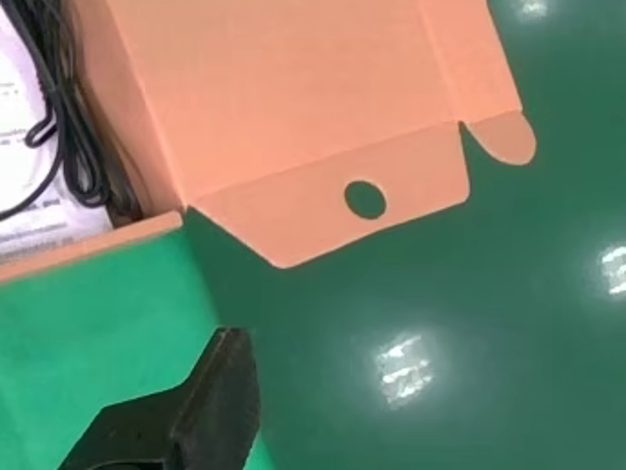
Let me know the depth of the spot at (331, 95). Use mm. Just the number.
420
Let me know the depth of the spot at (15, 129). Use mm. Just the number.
403
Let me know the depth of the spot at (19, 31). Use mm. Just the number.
399
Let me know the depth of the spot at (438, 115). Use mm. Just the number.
453
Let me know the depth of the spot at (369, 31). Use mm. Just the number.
441
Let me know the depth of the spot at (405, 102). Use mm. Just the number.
444
